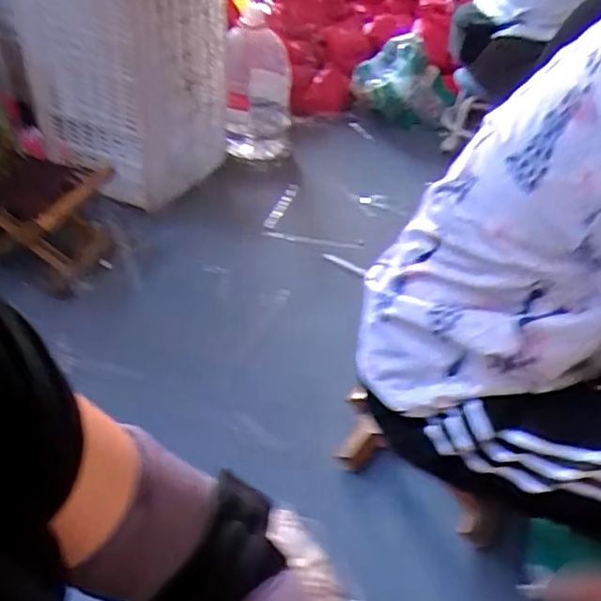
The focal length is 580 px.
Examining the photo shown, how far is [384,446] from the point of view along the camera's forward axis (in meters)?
0.950

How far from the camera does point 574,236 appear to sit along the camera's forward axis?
1.826 feet

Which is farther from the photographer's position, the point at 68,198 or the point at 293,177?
the point at 293,177

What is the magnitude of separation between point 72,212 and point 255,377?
1.790 ft

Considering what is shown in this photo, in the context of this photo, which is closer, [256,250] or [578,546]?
[578,546]

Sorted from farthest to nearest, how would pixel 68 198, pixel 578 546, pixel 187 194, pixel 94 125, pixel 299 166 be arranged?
pixel 299 166
pixel 187 194
pixel 94 125
pixel 68 198
pixel 578 546

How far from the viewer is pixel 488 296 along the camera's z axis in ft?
2.090

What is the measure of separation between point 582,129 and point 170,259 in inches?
41.84

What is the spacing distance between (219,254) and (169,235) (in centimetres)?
13.3

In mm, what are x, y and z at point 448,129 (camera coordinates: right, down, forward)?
(469, -543, 1843)

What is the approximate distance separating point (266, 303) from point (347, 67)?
112.1cm

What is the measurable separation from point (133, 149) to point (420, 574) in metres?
1.073

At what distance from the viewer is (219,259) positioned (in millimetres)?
1421

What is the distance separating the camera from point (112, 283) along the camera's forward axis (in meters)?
1.311

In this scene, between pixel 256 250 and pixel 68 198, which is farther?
pixel 256 250

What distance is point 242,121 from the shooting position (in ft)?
5.619

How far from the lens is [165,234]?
4.719ft

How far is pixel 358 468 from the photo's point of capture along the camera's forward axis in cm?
95.6

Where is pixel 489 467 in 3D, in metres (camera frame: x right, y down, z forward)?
(0.210, 0.185, 0.645)

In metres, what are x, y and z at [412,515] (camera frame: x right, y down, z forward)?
(0.175, 0.335, 0.907)

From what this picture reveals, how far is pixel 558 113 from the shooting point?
538 millimetres

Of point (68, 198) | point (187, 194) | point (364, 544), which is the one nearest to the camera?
point (364, 544)

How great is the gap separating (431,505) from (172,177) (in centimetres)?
105.5
